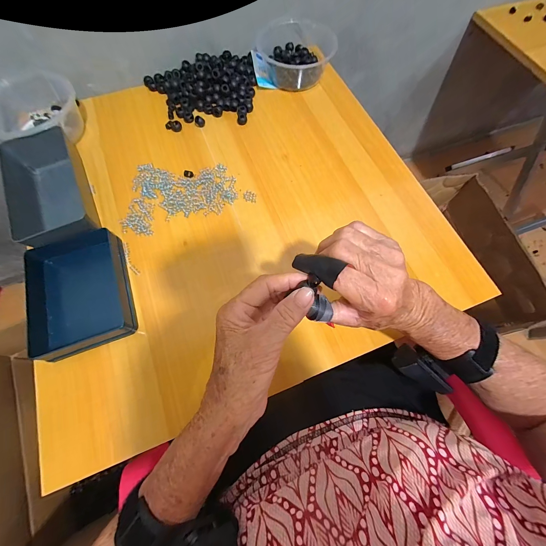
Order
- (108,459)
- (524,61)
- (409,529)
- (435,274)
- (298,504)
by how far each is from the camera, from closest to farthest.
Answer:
(409,529)
(298,504)
(108,459)
(435,274)
(524,61)

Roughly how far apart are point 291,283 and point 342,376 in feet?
0.532

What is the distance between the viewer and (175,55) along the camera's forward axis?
1.588 ft

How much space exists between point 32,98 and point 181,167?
11.61 inches

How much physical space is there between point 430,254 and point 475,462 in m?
0.252

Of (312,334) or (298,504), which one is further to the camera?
(312,334)

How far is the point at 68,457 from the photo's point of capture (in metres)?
0.276

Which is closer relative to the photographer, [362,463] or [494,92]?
[362,463]

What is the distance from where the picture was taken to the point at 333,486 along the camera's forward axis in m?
0.209

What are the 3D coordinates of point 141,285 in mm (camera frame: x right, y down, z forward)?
(-181, 17, 351)

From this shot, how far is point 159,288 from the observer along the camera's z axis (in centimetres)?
34.8

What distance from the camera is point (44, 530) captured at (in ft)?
1.780

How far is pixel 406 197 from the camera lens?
0.408 meters

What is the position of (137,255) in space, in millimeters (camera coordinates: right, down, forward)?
(-194, -25, 366)

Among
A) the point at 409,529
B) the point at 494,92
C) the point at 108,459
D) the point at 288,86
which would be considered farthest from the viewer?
the point at 494,92

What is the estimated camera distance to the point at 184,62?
487mm

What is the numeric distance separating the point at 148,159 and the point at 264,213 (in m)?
0.225

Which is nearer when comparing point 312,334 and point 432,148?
point 312,334

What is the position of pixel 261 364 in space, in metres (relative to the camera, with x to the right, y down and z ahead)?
(-0.008, 0.067, 0.187)

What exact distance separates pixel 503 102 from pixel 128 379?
1.678 meters

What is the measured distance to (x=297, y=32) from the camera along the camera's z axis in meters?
0.506

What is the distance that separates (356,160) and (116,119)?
1.441 feet

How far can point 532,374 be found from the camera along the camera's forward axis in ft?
0.815
